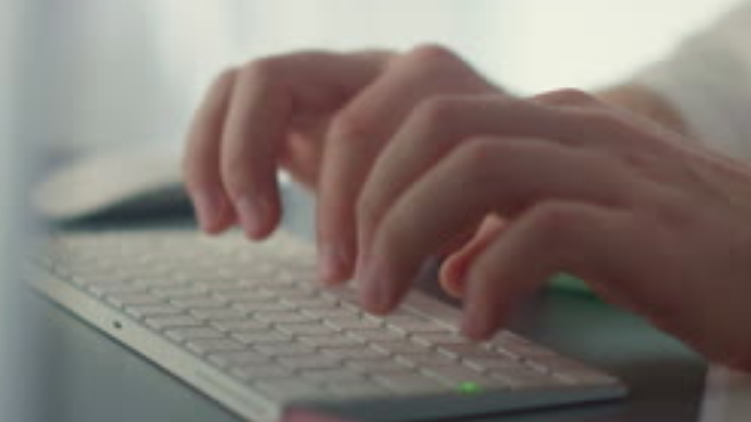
I'm trying to figure out if the mouse or the white keyboard is closer to the camera. Which?
(A) the mouse
(B) the white keyboard
B
How far is the spot at (703, 305) from me, looking through this camera?
(A) 76.1in
(B) 49.7in
(C) 32.5in
C
what is distance of the spot at (567, 207) to the camera
(A) 13.2in
(B) 20.5in
(C) 8.5in
(D) 31.7in
D
Quick one: depth of the spot at (421, 214)?
(A) 13.1in
(B) 32.1in
(C) 50.2in
(D) 20.5in
B
Not the pixel distance, the real one: how far is the white keyboard at (296, 329) from the spot at (421, 214)?
(A) 1.5in
(B) 3.0in
(C) 0.7in
(D) 0.4in
B
How long would a straight line from the spot at (749, 229) to the mouse at (114, 186) be?
(A) 3.6in
(B) 6.3in
(C) 10.9in
(D) 18.7in
D
